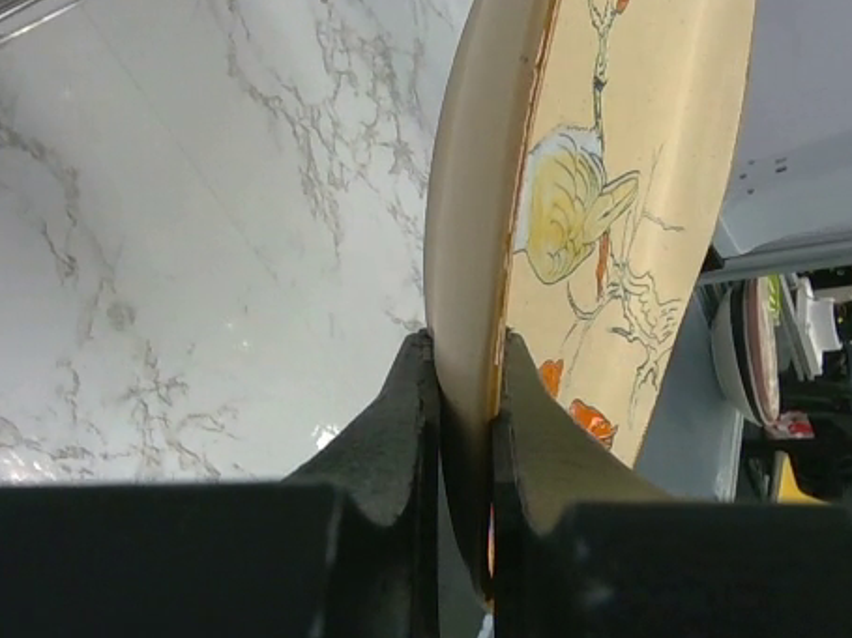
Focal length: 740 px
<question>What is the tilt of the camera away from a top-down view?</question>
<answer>53°</answer>
